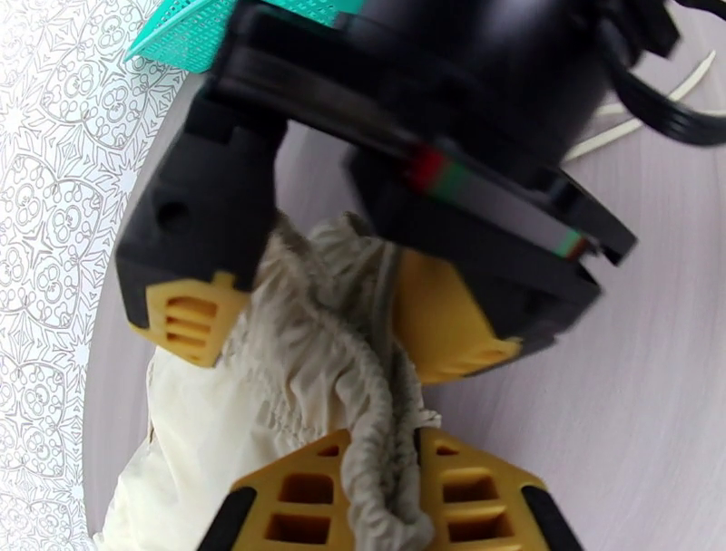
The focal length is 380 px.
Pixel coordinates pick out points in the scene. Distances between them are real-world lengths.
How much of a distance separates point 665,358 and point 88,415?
0.510 metres

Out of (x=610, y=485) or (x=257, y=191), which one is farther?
(x=610, y=485)

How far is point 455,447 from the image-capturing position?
7.8 cm

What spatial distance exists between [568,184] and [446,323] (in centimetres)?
5.7

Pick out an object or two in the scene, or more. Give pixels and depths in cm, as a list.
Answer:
- beige garment (217, 435): 17.9 cm

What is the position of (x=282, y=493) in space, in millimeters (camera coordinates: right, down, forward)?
(-17, 42, 60)

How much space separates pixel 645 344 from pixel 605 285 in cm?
3.2

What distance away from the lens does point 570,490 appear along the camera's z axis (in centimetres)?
12.1

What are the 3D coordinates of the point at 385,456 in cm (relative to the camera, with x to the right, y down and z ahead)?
(0.2, 4.0, 7.4)

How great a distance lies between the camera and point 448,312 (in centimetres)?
10.8

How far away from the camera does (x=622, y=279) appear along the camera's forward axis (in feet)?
0.449

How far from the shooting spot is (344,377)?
4.42 inches

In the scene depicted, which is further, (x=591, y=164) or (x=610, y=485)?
(x=591, y=164)

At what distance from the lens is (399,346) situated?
11.9 cm

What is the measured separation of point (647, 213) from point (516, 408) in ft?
0.346

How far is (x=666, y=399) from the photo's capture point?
11.3 centimetres

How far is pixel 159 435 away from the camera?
206mm

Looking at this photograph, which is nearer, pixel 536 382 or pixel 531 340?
pixel 531 340
